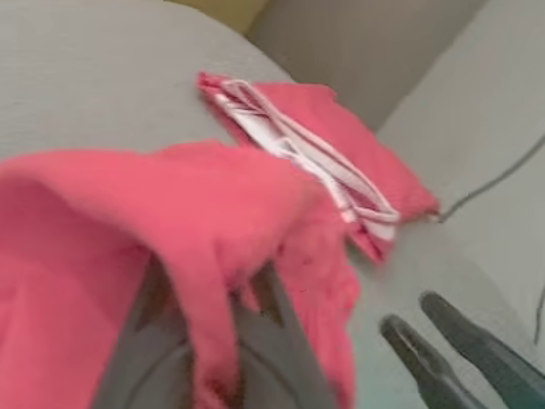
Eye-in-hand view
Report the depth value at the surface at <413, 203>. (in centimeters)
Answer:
The surface at <413, 203> sits about 53.4 centimeters away.
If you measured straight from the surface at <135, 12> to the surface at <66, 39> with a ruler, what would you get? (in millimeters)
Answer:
It comes to 118 millimeters.
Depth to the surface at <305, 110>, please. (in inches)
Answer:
The depth is 21.0 inches.
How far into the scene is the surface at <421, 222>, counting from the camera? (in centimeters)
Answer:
About 55.5 centimeters.
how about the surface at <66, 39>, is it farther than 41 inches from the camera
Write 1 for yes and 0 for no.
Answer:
0
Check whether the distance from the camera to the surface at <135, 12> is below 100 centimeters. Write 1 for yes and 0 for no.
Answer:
1
